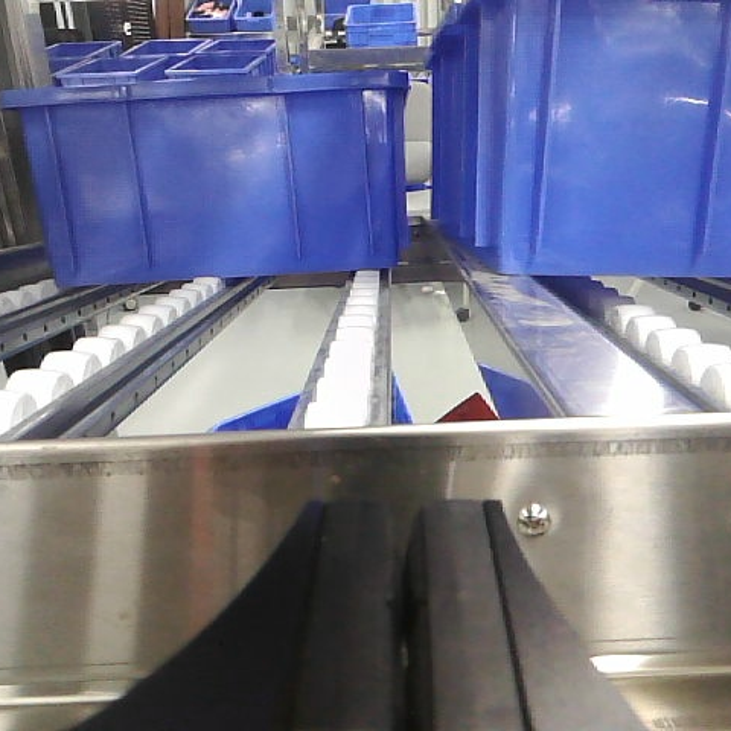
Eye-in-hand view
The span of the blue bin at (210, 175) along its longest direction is 12.8 in.
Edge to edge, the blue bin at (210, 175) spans 6.7 in.
